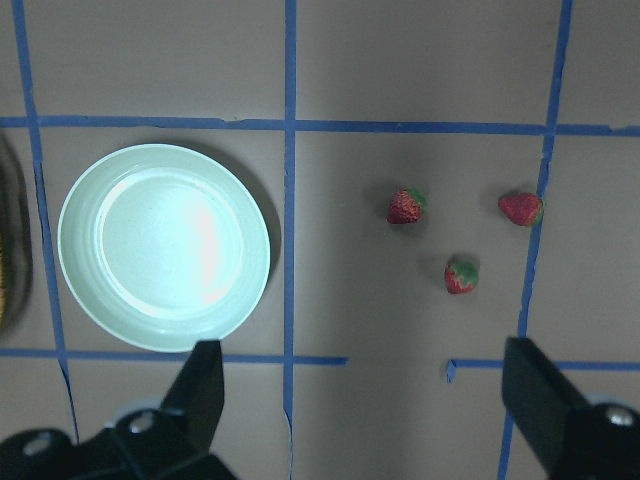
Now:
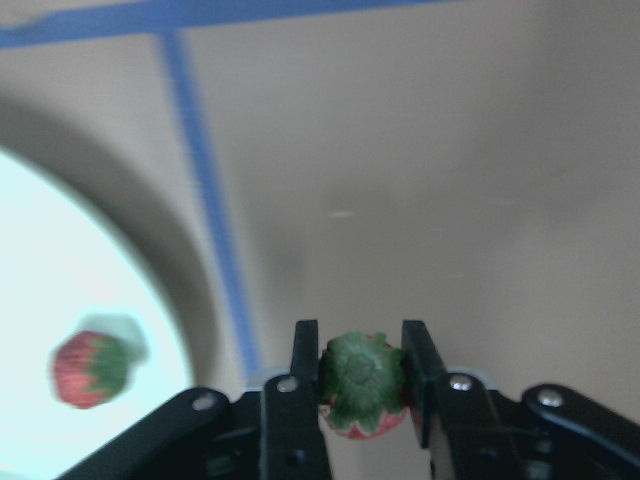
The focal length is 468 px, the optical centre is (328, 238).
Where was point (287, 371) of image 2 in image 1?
on the gripper
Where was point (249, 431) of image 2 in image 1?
on the gripper
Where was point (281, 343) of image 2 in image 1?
[320, 265]
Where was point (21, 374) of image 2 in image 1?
[191, 277]
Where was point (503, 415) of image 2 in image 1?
on the gripper
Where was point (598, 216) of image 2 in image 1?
[449, 215]
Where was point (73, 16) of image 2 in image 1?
[263, 124]
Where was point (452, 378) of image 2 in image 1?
on the gripper
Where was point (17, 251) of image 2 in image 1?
[211, 214]
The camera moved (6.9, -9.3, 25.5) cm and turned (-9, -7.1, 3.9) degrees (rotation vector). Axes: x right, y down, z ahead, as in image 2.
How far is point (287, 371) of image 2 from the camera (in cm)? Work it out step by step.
Match in image 1: it moves with the camera, so can't triangulate
Estimated depth ≈ 12.1 cm
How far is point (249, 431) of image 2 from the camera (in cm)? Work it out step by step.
Match in image 1: it moves with the camera, so can't triangulate
Estimated depth ≈ 9.5 cm
